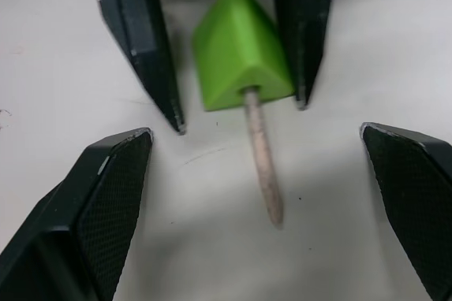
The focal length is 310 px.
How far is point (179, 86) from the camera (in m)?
0.11
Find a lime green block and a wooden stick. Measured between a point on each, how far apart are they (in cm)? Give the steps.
Lime green block: pixel (237, 48), depth: about 8.9 cm
Wooden stick: pixel (269, 184), depth: about 9.5 cm
Offset across the image: about 4.2 cm
Depth offset = 9.5 - 8.9 = 0.6 cm
Total distance = sqrt(offset across the image^2 + depth offset^2) = sqrt(4.2^2 + 0.6^2) = 4.2 cm
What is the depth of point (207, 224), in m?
0.10
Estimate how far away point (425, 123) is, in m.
0.10
